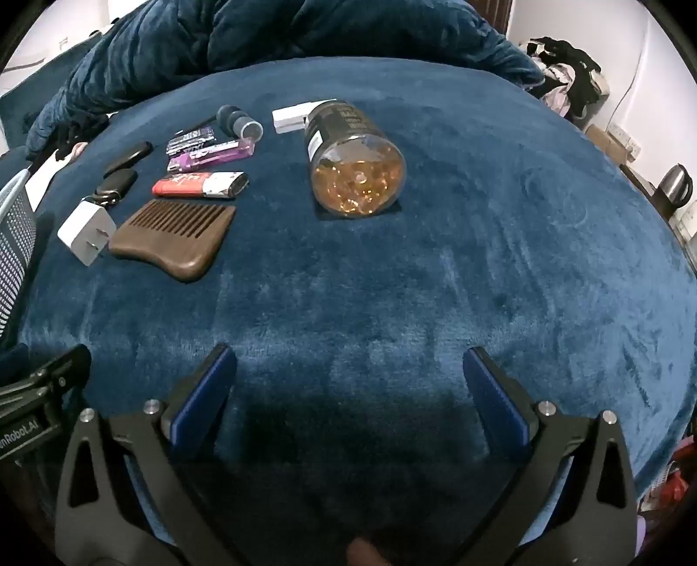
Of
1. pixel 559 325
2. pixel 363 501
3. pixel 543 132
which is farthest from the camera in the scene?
pixel 543 132

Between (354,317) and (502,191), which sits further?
(502,191)

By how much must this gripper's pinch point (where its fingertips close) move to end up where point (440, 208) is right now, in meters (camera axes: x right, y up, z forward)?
(0.050, 0.074, 0.003)

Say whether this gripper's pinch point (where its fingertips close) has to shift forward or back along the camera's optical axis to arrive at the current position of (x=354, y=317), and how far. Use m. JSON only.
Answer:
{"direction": "back", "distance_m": 0.029}

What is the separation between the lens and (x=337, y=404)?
0.09m

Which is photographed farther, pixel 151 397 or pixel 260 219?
pixel 260 219

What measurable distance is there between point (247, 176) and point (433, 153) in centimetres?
12.6

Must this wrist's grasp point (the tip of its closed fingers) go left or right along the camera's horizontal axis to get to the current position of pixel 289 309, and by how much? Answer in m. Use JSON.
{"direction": "left", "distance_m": 0.022}

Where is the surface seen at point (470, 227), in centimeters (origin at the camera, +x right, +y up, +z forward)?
(6.5, 2.6, 12.5)

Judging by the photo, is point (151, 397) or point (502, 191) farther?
point (502, 191)

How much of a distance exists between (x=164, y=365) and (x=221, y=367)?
0.110 feet

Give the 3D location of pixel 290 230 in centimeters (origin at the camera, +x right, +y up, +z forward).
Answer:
(-2.5, 2.3, 12.4)

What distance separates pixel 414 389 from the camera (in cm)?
8.8

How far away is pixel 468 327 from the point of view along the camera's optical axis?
3.83 inches

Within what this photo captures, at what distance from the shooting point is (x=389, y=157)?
0.11 meters

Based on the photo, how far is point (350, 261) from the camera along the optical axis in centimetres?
11.3

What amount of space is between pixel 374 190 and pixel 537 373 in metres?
0.11

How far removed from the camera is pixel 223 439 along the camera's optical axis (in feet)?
0.26

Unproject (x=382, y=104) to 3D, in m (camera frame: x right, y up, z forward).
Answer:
(0.039, 0.176, 0.228)

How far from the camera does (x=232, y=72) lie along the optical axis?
1.357 ft

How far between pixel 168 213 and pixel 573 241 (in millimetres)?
257

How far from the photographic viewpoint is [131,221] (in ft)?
0.44

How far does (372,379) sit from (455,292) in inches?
1.93

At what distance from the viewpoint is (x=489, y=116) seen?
0.763 feet

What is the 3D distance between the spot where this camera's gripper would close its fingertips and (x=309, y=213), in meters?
0.07

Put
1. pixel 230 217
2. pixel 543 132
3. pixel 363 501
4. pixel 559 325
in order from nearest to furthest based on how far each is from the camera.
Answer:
pixel 363 501, pixel 559 325, pixel 230 217, pixel 543 132

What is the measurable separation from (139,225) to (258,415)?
13.8cm
